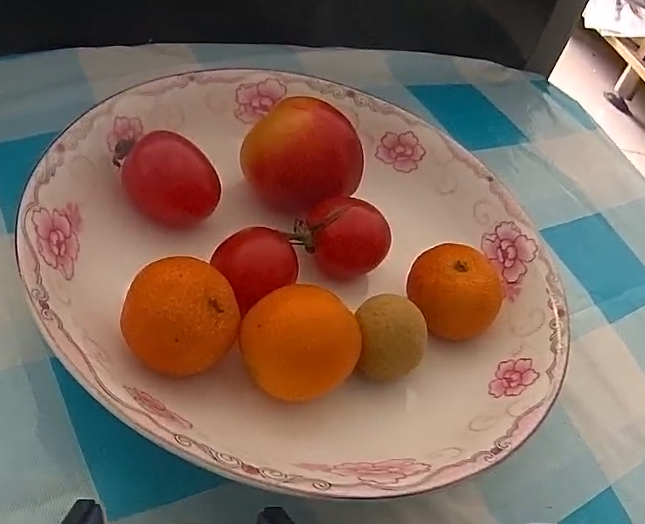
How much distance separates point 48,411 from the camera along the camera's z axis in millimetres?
168

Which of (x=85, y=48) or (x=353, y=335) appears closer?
(x=353, y=335)

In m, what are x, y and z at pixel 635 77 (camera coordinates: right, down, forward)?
(0.659, -0.398, 1.174)

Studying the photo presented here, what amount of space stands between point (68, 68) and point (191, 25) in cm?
6.7

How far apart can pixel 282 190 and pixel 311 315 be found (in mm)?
65

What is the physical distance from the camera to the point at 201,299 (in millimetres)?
168

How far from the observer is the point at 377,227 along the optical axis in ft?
0.727

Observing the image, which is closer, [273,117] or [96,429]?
[96,429]

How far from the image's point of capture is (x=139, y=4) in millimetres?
289

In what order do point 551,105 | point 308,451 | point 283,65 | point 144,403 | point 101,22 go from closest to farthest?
point 144,403 < point 308,451 < point 101,22 < point 283,65 < point 551,105

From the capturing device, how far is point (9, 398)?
167 mm

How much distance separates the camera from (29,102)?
0.854ft

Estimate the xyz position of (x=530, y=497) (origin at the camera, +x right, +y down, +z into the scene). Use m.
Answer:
(0.074, 0.075, 0.198)

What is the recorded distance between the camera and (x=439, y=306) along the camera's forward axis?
0.689 feet

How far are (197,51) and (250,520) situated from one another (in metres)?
0.237

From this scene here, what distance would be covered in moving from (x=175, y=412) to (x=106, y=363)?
0.075ft

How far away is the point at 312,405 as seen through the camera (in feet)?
0.615
